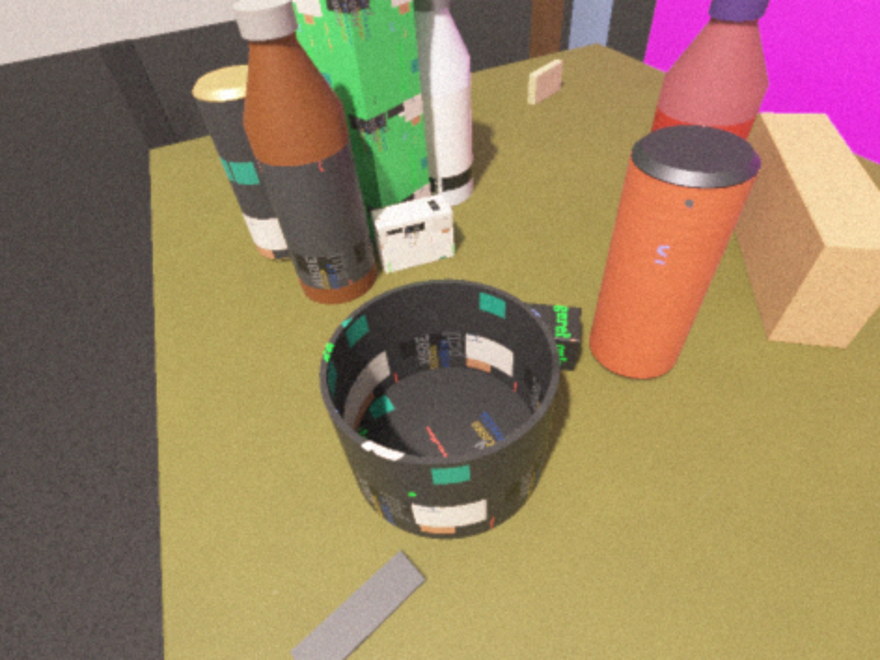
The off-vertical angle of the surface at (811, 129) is 90°.
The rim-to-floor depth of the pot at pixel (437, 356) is 69mm.
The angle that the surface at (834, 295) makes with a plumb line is 0°.
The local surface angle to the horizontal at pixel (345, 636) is 1°.
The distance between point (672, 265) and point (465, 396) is 131mm.
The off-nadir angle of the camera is 44°.
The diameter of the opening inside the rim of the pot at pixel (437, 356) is 102mm.
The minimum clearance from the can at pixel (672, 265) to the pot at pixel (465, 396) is 53mm.
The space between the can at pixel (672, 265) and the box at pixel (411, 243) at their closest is 127mm.
